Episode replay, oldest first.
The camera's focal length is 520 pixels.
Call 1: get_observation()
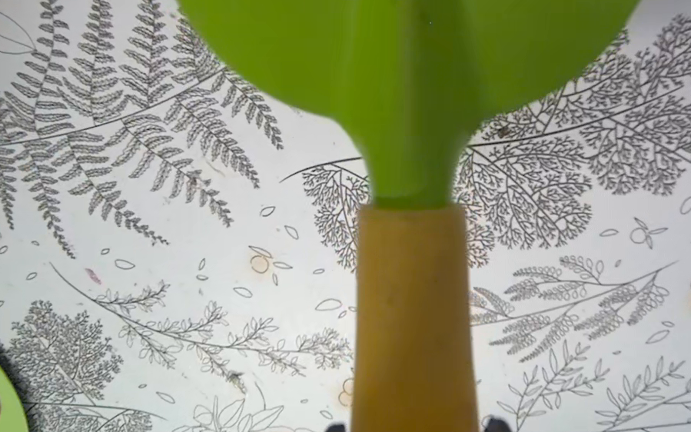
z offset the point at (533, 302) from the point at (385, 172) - 0.126m
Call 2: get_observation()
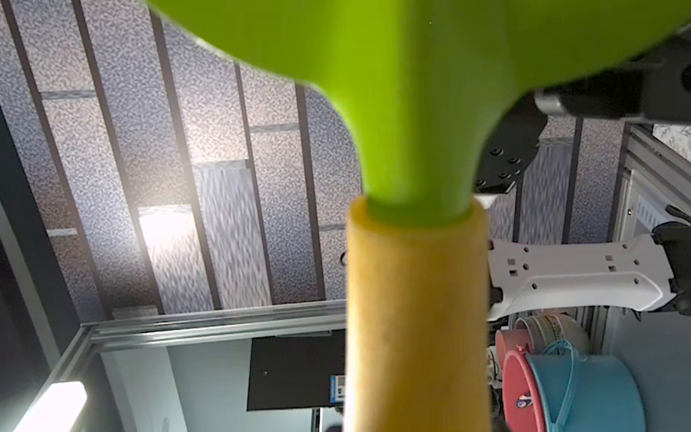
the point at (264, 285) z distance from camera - 0.902m
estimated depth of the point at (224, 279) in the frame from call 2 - 0.894m
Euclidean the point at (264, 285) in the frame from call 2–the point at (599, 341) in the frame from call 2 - 0.638m
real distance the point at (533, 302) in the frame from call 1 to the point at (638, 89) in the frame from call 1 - 0.083m
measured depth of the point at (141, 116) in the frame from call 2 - 0.751m
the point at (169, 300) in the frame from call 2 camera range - 0.913m
